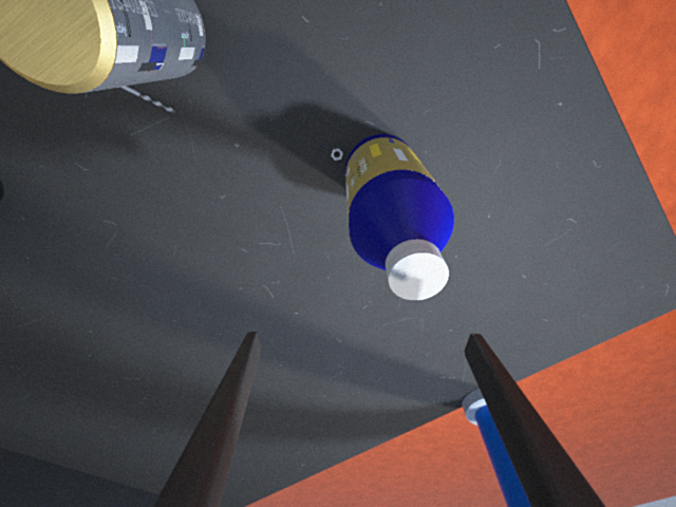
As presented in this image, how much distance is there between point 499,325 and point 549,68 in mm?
301

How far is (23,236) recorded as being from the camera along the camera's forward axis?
1.101 ft

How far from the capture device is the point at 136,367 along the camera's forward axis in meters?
0.462

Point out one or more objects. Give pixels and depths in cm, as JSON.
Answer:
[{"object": "nut", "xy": [335, 150], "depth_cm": 28.0}, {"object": "bottle", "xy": [397, 216], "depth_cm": 17.0}, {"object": "can", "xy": [100, 41], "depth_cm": 13.8}]

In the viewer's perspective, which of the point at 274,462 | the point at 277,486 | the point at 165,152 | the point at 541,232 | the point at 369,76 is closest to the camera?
the point at 369,76

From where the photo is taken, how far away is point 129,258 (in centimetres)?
35.2

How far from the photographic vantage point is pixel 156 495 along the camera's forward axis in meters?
0.725

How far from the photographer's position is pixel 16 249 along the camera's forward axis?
13.60 inches

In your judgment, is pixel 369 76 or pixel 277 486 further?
pixel 277 486

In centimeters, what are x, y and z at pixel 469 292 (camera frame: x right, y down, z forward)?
(16.3, 4.8, 38.0)

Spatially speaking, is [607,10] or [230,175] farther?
[607,10]

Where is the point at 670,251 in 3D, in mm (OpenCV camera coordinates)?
(377, -2, 347)

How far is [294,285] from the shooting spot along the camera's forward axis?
0.374m

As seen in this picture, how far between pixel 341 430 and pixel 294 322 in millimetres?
288

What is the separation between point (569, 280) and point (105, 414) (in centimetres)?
75.0

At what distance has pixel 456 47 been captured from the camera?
9.48 inches

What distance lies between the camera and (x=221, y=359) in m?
0.452

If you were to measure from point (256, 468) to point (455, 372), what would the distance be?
1.590 feet
